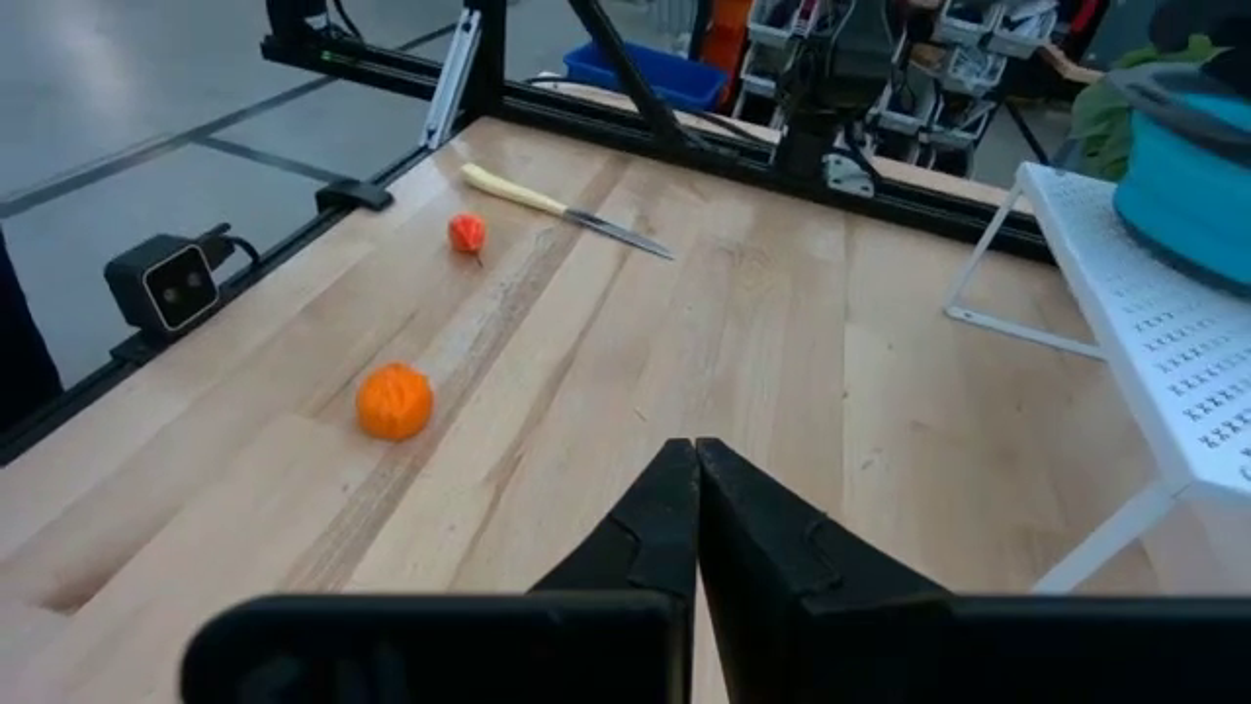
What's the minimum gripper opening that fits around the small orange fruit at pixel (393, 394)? 4.0 centimeters
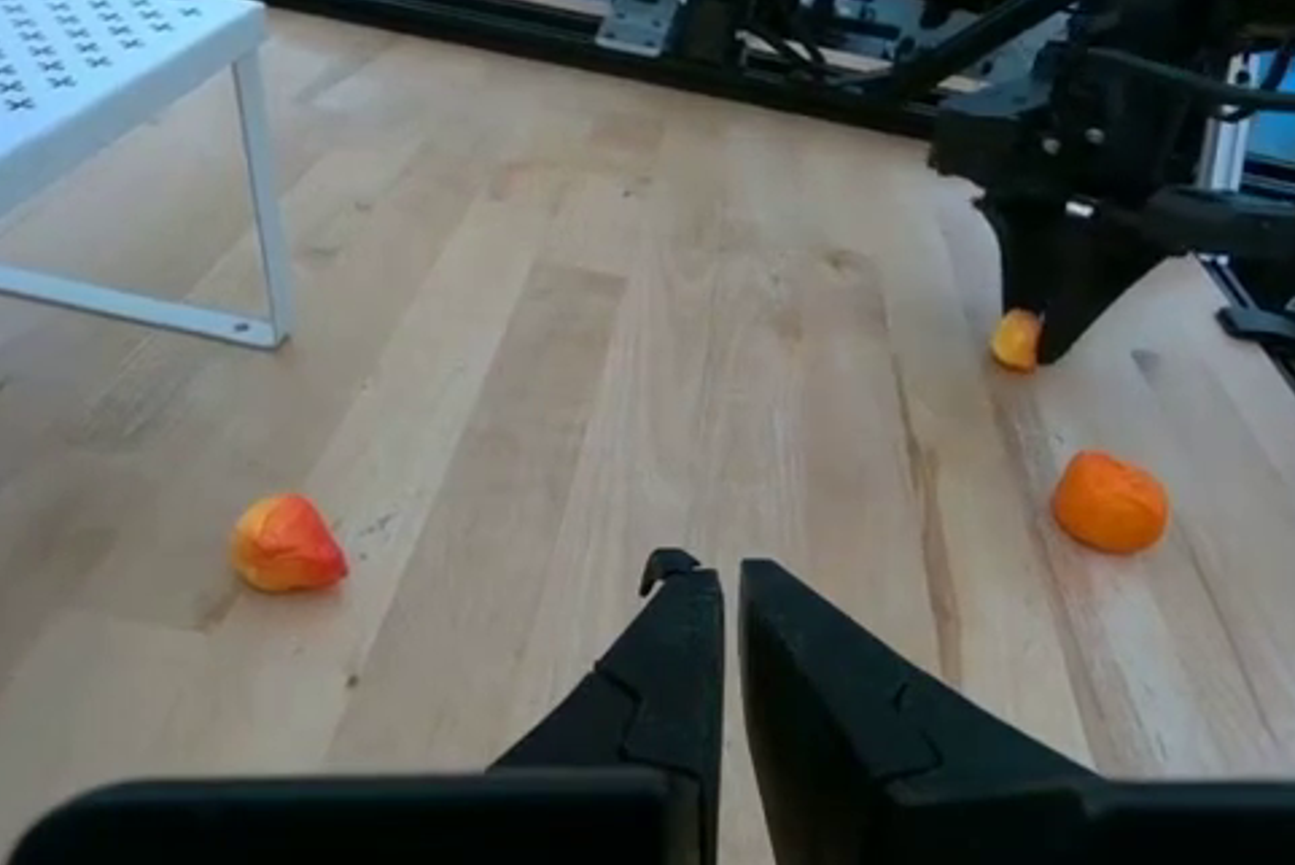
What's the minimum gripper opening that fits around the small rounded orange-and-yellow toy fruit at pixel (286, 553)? 3.0 centimeters
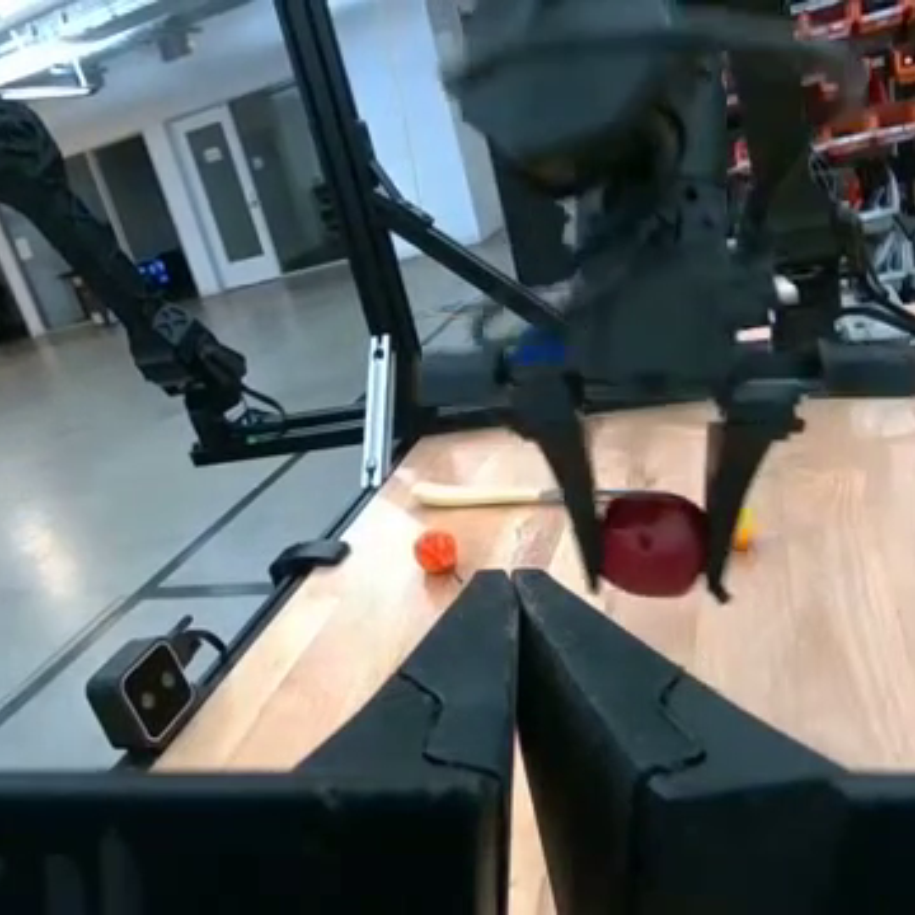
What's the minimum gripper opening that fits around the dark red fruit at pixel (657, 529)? 3.8 centimeters
